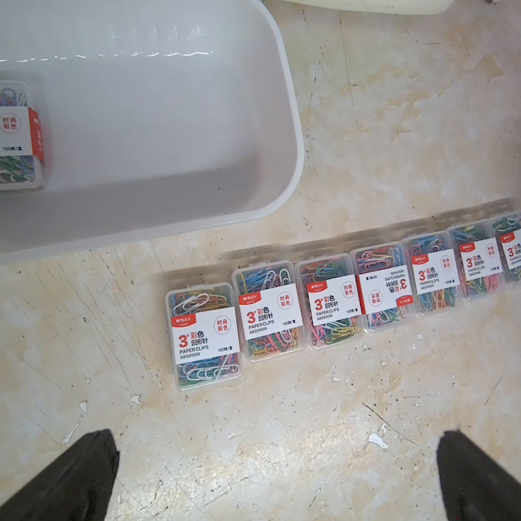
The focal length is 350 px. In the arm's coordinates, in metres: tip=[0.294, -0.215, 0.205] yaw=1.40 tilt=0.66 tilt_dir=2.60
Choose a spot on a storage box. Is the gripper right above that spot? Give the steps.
Storage box: at (143, 93)
Where the gripper would land: (205, 363)
Error right in the picture ≈ -0.053 m
Error up in the picture ≈ 0.199 m
Picture right, in the arm's axes = (cos(yaw), sin(yaw)) = (cos(1.40), sin(1.40)) = (0.170, 0.985)
Picture up, in the arm's axes = (-sin(yaw), cos(yaw)) = (-0.985, 0.170)
Move = error right × picture right + error up × picture up = -0.053 × (0.170, 0.985) + 0.199 × (-0.985, 0.170) = (-0.205, -0.018) m
Goal = tip + move = (0.294, -0.215) + (-0.205, -0.018) = (0.089, -0.233) m
Distance to move = √((-0.205)² + (-0.018)²) = 0.206 m
Lined up (within 0.02 m)? 0.206 ≥ 0.02, so no
